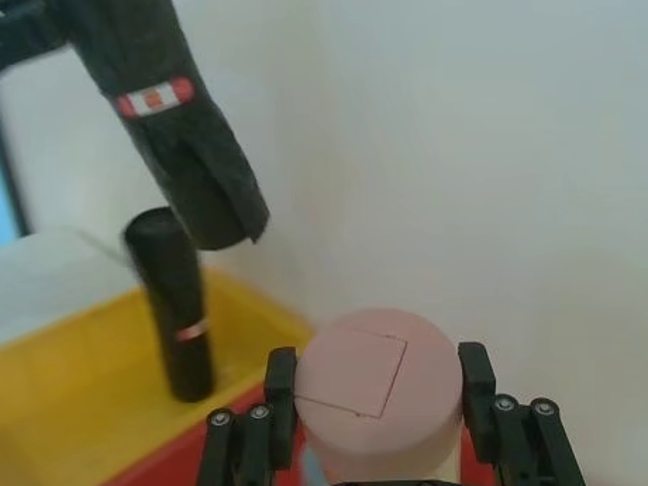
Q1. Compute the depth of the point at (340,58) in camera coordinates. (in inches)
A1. 13.6 inches

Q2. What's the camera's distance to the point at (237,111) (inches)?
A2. 17.1 inches

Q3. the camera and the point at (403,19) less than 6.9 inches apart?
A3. no

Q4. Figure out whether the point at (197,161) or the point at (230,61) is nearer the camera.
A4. the point at (197,161)

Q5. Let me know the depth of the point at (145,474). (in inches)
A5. 13.1 inches

